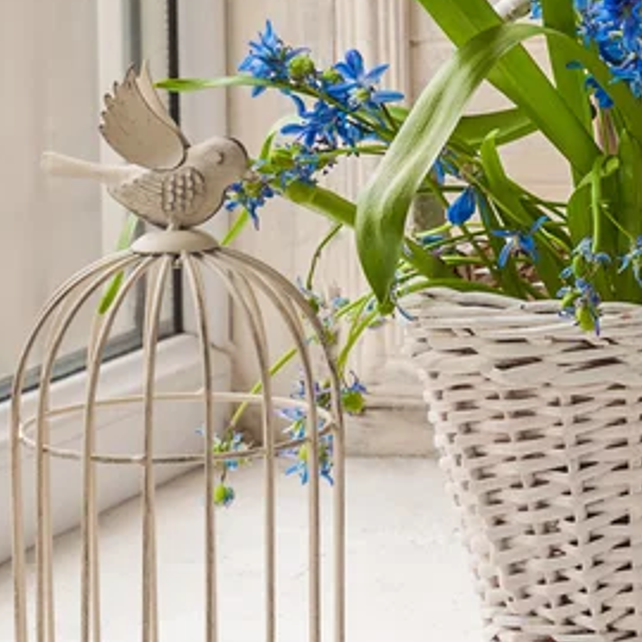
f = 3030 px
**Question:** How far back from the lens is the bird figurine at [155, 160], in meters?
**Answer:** Around 0.968 m

